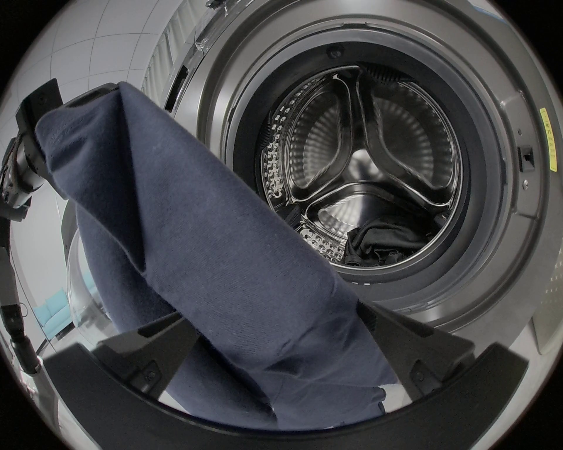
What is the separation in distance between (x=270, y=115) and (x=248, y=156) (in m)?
0.069

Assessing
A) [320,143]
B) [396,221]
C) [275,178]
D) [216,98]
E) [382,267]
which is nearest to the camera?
[216,98]

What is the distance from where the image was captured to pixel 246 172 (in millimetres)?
228

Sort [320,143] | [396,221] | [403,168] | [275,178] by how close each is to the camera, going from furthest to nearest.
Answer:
[275,178], [320,143], [403,168], [396,221]

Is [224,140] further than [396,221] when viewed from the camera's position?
No

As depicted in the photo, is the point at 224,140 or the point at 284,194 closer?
the point at 224,140

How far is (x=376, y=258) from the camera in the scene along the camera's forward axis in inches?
10.51

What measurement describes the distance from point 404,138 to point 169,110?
524mm

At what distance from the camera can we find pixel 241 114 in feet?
0.500

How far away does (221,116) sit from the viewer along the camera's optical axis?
0.179 metres

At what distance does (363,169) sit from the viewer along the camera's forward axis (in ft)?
1.131

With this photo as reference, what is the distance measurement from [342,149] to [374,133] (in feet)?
0.293

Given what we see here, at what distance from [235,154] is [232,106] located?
0.062 m

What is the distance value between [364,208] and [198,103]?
44.5 centimetres

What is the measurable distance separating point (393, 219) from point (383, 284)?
0.142m

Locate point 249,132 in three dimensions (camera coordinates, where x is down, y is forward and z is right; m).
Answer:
(-0.126, 0.186, -0.044)

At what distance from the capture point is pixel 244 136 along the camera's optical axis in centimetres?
18.4

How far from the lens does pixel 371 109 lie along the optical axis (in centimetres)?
27.9

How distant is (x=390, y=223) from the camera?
9.64 inches

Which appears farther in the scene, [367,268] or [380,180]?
[380,180]

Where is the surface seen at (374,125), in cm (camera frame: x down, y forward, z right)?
(-23.5, 28.8, 21.9)

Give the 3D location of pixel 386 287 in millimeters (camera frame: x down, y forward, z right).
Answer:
(85, 171, 141)

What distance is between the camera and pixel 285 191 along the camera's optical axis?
1.684 ft
